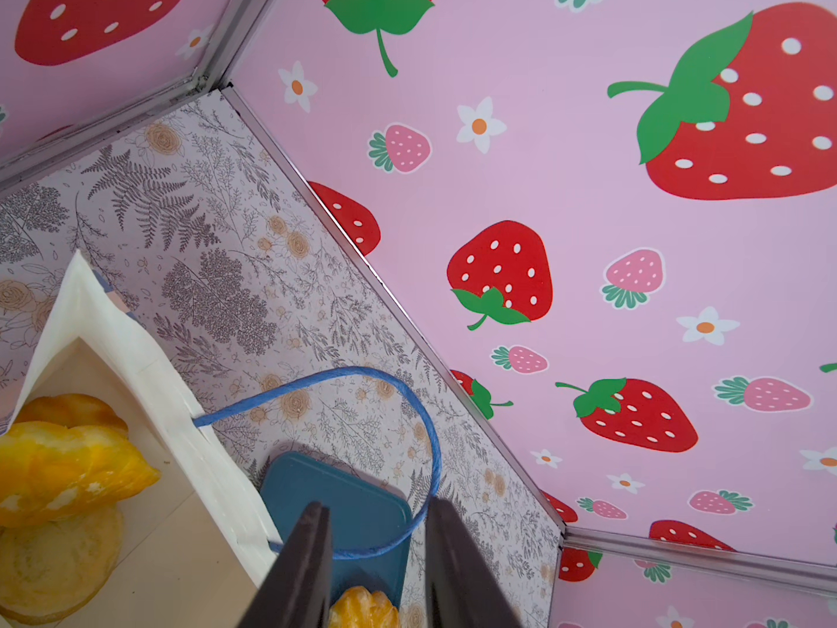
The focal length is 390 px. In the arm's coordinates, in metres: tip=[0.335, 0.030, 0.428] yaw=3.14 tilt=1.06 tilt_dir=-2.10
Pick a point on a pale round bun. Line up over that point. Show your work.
Pale round bun: pixel (49, 563)
Where the gripper would land: (121, 477)
Gap right in the picture: about -0.029 m
Gap up in the picture: about -0.056 m
Picture right, in the arm's axes = (cos(yaw), sin(yaw)) = (cos(3.14), sin(3.14)) = (-1.000, 0.002)
Picture up, in the arm's axes = (-sin(yaw), cos(yaw)) = (-0.002, -1.000)
Move = gap right * picture right + gap up * picture up = -0.029 * (-1.000, 0.002) + (-0.056) * (-0.002, -1.000) = (0.029, 0.056) m
New position = tip + move = (0.335, 0.030) + (0.029, 0.056) = (0.364, 0.086) m
Length of the move = sqrt(0.029^2 + 0.056^2) = 0.063 m
Lined up before moving (within 0.02 m)? 0.063 >= 0.02, so no
